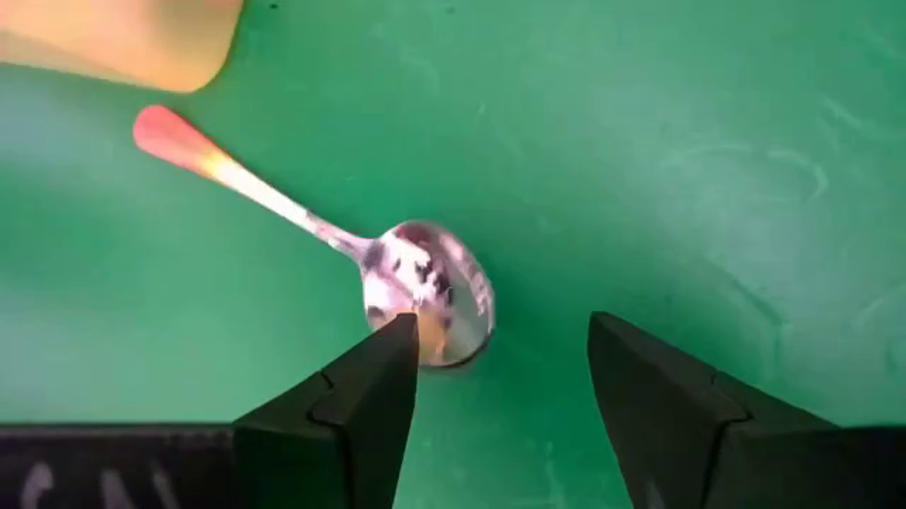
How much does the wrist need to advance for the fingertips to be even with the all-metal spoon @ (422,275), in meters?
0.015 m
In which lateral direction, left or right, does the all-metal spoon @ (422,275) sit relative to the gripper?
left
